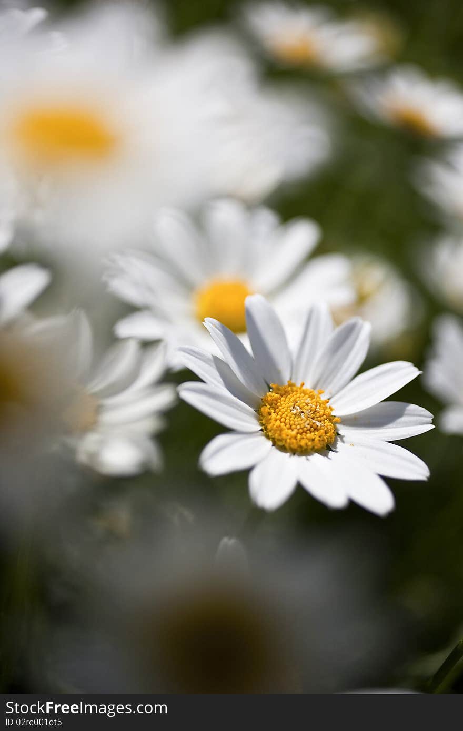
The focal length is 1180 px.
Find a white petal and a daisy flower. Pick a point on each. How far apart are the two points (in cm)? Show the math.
White petal: pixel (385, 458), depth: about 16.8 cm
Daisy flower: pixel (305, 410), depth: about 17.8 cm
Offset across the image: about 1.2 cm
Depth offset = 17.8 - 16.8 = 1.0 cm
Straight-line distance = sqrt(offset across the image^2 + depth offset^2) = sqrt(1.2^2 + 1.0^2) = 1.6 cm
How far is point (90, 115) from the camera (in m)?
0.210
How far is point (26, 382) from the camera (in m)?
0.181
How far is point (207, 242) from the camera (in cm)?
23.8
